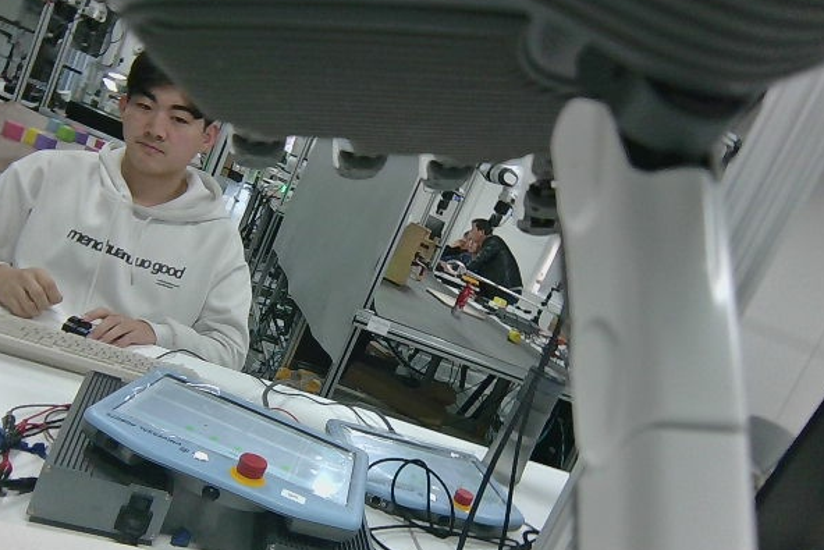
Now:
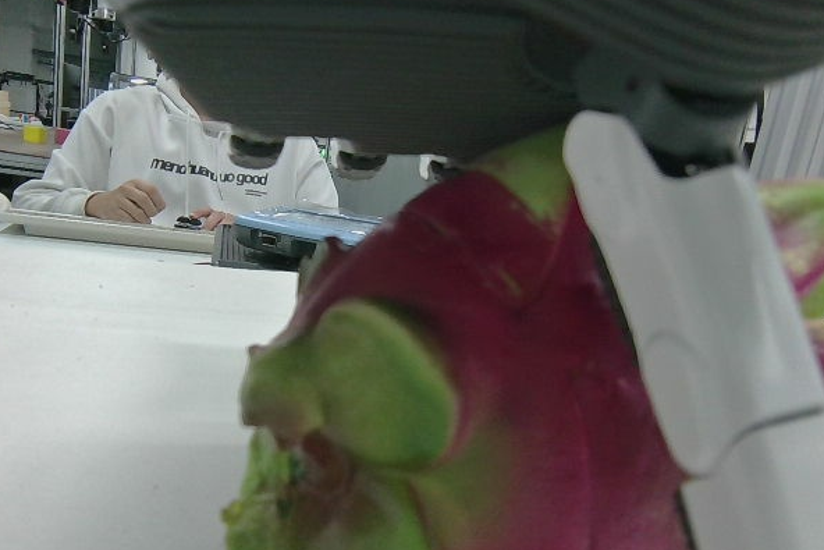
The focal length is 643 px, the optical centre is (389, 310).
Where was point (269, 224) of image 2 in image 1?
[115, 430]
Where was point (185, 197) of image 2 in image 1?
[94, 274]
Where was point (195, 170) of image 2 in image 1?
[111, 250]
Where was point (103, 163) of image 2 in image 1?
[19, 221]
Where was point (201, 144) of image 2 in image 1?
[125, 225]
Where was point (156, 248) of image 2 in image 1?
[30, 360]
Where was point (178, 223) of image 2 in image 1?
[68, 324]
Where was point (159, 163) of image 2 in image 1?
[76, 235]
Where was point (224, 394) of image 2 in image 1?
out of view
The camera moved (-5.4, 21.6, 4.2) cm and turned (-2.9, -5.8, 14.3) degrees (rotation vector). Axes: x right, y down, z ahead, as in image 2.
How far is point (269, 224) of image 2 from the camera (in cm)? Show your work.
Same point in image 1: (115, 430)
Lens distortion: small
Without the rotation = (115, 430) rotated by (2.9, 5.8, -14.3) degrees = (223, 446)
Parallax in y = 446 - 224 = 222 px
Pixels from centre = 446 - 310 = 136 px
Depth = (focal length * move down - pixels from centre * move ahead) / parallax = (643 * 21.6 - 136 * 4.2) / 222 = (13888.8 - 571.2) / 222 = 13317.6 / 222 = 60.0 cm
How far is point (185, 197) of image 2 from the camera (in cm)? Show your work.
Same point in image 1: (94, 274)
Lens distortion: small
Without the rotation = (94, 274) rotated by (2.9, 5.8, -14.3) degrees = (165, 307)
Parallax in y = 307 - 197 = 110 px
Pixels from centre = 307 - 310 = -3 px
Depth = (focal length * move down - pixels from centre * move ahead) / parallax = (643 * 21.6 - (-3) * 4.2) / 110 = (13888.8 - (-12.6)) / 110 = 13901.4 / 110 = 126.4 cm
